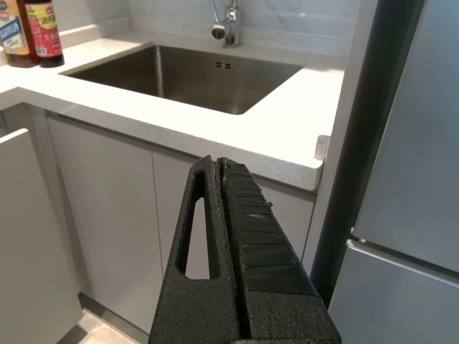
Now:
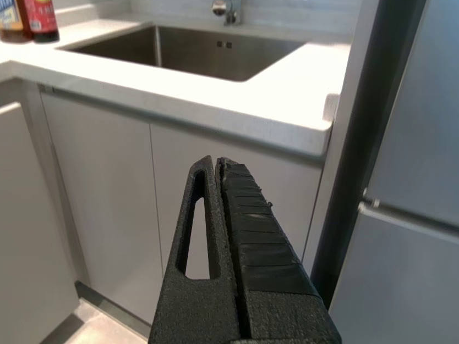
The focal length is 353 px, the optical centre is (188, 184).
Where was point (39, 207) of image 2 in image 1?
[45, 226]
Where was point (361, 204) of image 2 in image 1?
[349, 241]
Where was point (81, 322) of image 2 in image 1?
[85, 332]
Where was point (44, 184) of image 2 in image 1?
[50, 203]
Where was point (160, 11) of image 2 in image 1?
[161, 30]
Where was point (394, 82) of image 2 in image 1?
[378, 132]
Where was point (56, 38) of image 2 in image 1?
[61, 62]
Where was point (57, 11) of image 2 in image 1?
[62, 34]
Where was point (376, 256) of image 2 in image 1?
[363, 287]
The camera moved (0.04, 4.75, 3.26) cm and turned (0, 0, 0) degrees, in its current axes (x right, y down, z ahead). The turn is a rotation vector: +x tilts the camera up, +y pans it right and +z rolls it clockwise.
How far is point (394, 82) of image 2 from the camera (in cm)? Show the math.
Match in image 1: (378, 132)
Lens distortion: small
With the camera's turn undone = (378, 132) rotated by (0, 0, 0) degrees = (378, 132)
Shift in y = 132 − 82 = 50 px
Pixels from centre = 132 − 184 = -52 px
Depth = (focal length × move down − pixels from centre × move ahead) ÷ shift = (353 × 4.75 − (-52) × 3.26) ÷ 50 = (1676.75 − (-169.52)) ÷ 50 = 1846.27 ÷ 50 = 36.9 cm
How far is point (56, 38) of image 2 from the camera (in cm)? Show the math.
Match in image 1: (61, 62)
Lens distortion: small
With the camera's turn undone = (61, 62) rotated by (0, 0, 0) degrees = (61, 62)
Shift in y = 62 − 38 = 24 px
Pixels from centre = 62 − 184 = -122 px
Depth = (focal length × move down − pixels from centre × move ahead) ÷ shift = (353 × 4.75 − (-122) × 3.26) ÷ 24 = (1676.75 − (-397.72)) ÷ 24 = 2074.47 ÷ 24 = 86.4 cm
